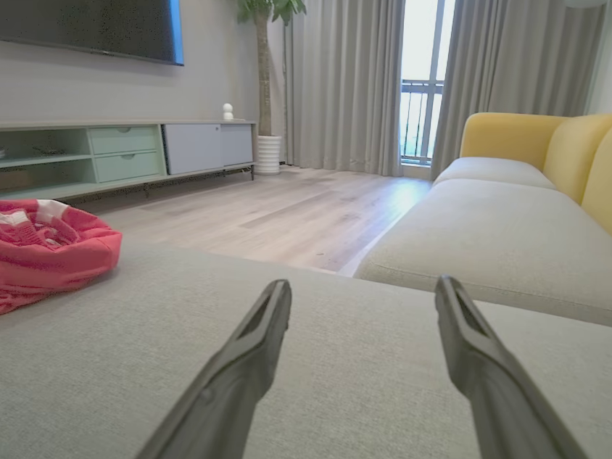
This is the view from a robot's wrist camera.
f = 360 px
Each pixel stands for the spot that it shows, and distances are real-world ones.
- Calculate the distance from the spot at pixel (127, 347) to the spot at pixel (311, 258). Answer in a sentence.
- Measured point to point, the spot at pixel (127, 347) and the spot at pixel (311, 258) are 4.1 ft apart.
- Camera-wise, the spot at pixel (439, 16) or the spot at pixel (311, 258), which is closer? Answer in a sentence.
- Measured from the camera, the closer of the spot at pixel (439, 16) and the spot at pixel (311, 258) is the spot at pixel (311, 258).
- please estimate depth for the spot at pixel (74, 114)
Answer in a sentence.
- The distance between the lens and the spot at pixel (74, 114) is 7.6 ft.
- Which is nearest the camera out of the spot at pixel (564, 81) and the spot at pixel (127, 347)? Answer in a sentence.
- Looking at the spot at pixel (564, 81) and the spot at pixel (127, 347), what sits nearer the lens is the spot at pixel (127, 347).
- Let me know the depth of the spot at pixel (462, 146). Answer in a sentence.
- In camera coordinates, the spot at pixel (462, 146) has a depth of 8.8 ft.
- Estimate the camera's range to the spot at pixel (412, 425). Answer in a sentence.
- From the lens, the spot at pixel (412, 425) is about 0.8 ft away.
